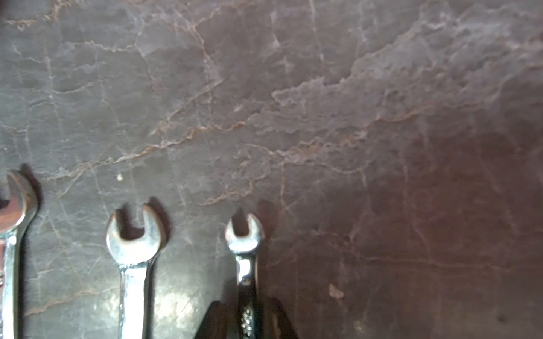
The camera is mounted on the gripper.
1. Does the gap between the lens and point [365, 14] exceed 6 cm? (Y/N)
Y
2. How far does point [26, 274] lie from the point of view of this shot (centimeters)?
9.5 cm
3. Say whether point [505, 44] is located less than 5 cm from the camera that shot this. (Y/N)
N
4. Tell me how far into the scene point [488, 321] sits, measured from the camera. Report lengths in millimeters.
97 mm
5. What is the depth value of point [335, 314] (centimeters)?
9.7 cm
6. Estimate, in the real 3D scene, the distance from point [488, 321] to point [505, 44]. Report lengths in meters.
0.091 m
